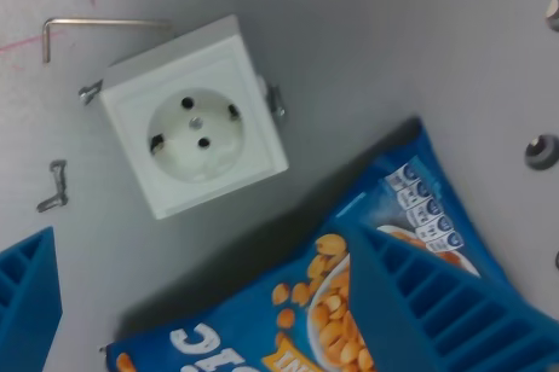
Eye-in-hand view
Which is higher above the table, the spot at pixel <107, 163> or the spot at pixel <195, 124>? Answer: the spot at pixel <195, 124>
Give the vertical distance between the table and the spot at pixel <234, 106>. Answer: ~44 mm
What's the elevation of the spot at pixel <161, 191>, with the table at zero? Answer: ~51 mm
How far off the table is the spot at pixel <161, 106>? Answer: ~47 mm
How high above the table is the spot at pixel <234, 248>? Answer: ~0 mm
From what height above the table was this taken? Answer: ~338 mm
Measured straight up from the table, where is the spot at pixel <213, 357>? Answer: ~48 mm
